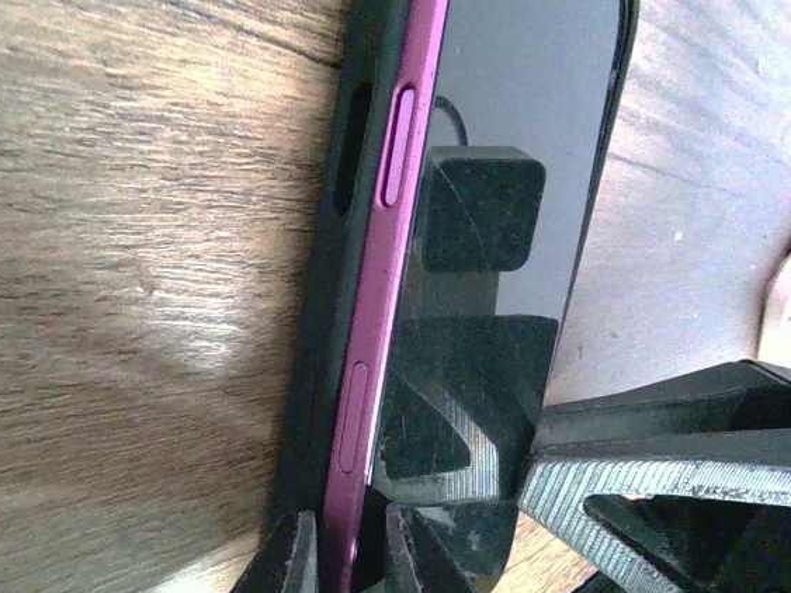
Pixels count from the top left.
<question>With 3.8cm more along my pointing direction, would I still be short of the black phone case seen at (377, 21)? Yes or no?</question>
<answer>No.</answer>
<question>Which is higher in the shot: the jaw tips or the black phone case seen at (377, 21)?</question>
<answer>The black phone case seen at (377, 21).</answer>
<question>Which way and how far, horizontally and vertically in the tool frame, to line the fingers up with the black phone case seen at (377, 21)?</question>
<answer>0.4cm to the right / 8.1cm up.</answer>
